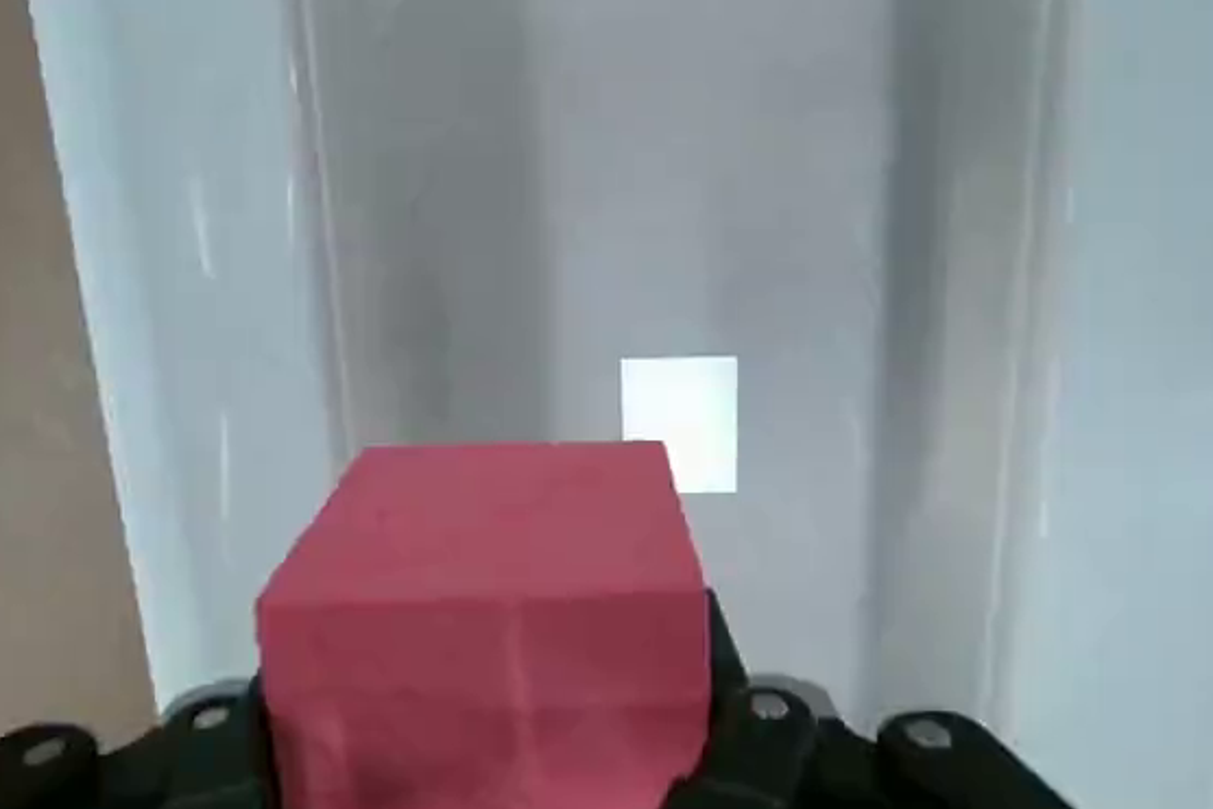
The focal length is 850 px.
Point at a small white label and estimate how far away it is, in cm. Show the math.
Position in the image: (677, 400)
Edges: (622, 424), (736, 424)
Apparent span = 736 - 622 = 114 px
Actual span: about 3.5 cm
Depth = focal length * actual span / apparent span = 850 * 3.5 / 114 = 26.1 cm
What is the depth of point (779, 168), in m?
0.24
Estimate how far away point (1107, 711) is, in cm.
23.3
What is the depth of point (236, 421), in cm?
21.0
